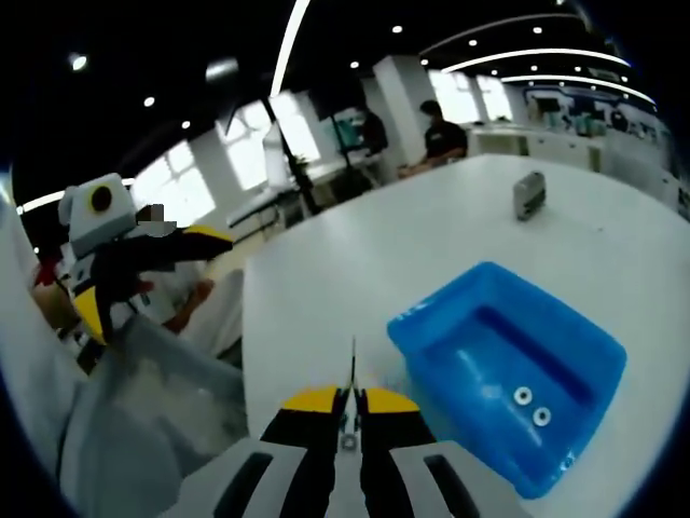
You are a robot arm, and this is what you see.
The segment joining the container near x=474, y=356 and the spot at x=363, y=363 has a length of 0.1 meters.
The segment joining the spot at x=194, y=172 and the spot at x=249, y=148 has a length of 1.1 meters.
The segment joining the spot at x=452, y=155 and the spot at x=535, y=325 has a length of 2.0 meters.
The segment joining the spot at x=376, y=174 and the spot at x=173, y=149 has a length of 3.7 meters.
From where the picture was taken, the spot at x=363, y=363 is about 0.2 meters away.
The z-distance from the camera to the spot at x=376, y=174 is 2.2 meters.
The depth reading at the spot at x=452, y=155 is 1.7 meters.
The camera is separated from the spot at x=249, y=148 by 3.3 meters.
